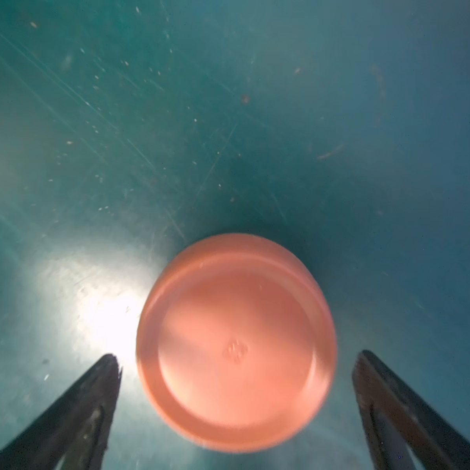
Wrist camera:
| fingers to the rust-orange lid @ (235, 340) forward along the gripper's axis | 1.0cm |
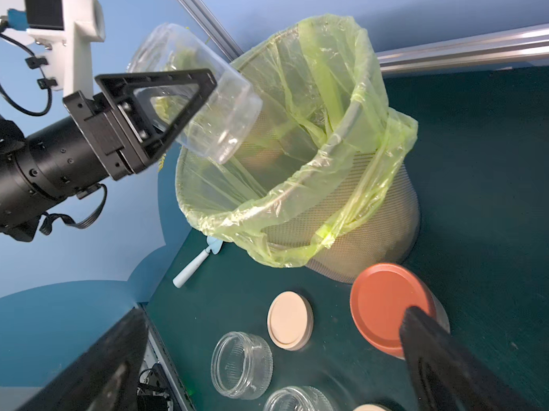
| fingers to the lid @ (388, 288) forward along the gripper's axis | 14.5cm |
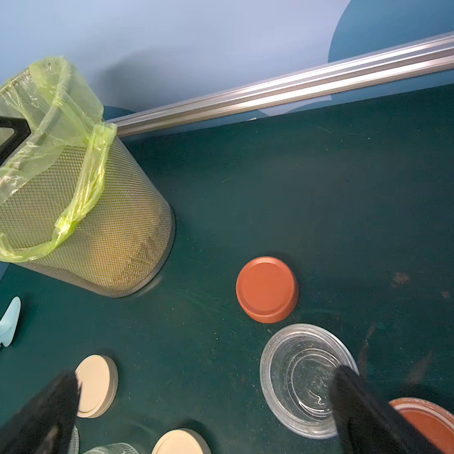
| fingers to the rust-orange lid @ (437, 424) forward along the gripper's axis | 9.3cm |
